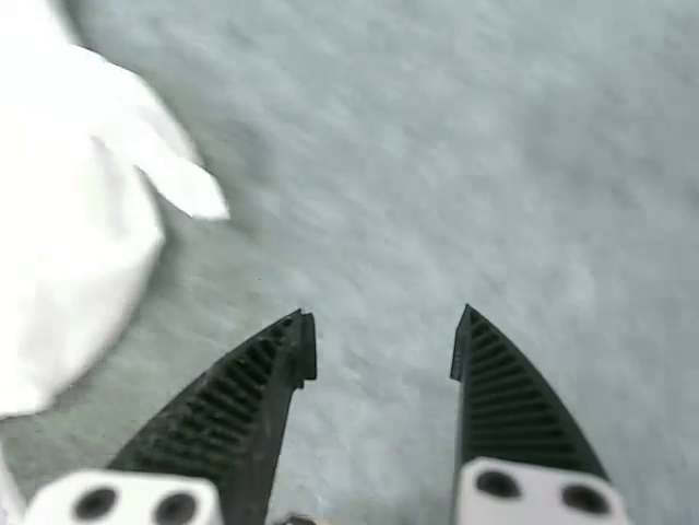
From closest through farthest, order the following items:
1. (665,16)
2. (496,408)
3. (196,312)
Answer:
(496,408) < (665,16) < (196,312)

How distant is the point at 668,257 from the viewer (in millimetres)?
229

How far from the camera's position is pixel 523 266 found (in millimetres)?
234

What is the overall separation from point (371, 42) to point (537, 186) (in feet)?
0.315

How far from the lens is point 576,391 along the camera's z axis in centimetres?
25.4

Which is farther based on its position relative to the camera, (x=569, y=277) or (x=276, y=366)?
(x=569, y=277)

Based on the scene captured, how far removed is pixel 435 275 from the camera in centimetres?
23.8

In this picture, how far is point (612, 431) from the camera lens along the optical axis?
0.854ft

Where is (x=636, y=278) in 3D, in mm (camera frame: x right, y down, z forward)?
(137, 11, 233)

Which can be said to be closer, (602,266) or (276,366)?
(276,366)

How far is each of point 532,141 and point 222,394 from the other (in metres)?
0.176

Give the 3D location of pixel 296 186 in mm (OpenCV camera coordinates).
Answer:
(-22, -32, 229)

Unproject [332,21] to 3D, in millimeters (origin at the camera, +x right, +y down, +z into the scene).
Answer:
(-4, -97, 206)

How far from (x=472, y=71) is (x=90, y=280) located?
205 mm

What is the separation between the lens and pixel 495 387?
0.329 feet

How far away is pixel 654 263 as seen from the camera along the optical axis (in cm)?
23.0

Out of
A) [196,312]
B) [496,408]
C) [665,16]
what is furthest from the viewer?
[196,312]

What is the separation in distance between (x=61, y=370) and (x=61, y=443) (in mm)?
49

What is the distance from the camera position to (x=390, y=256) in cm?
23.7

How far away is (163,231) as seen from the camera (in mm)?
240

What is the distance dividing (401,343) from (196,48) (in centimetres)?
16.6

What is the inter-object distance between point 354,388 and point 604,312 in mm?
129
